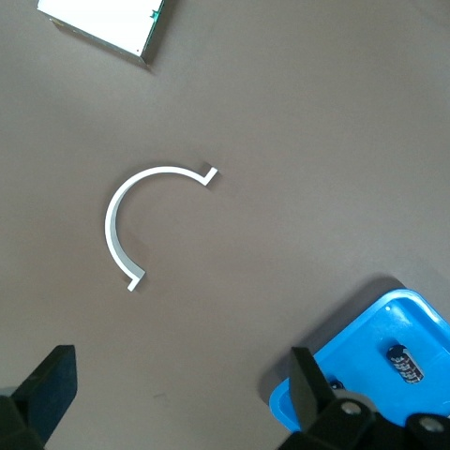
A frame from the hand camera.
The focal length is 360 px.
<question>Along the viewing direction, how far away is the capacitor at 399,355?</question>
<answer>20 inches</answer>
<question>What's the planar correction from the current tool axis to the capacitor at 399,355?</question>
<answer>11 inches to the right, then 6 inches down</answer>
